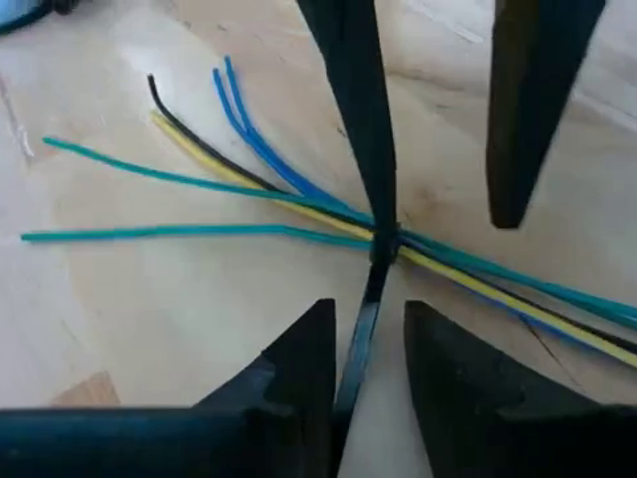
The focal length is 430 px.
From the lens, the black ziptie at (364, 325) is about 12.0 centimeters away.
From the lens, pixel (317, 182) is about 15.2 centimeters away.
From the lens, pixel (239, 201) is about 15.2 centimeters away.
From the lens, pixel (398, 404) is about 10.8 centimeters away.
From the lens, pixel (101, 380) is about 11.9 centimeters away.
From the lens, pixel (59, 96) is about 20.0 centimeters away.
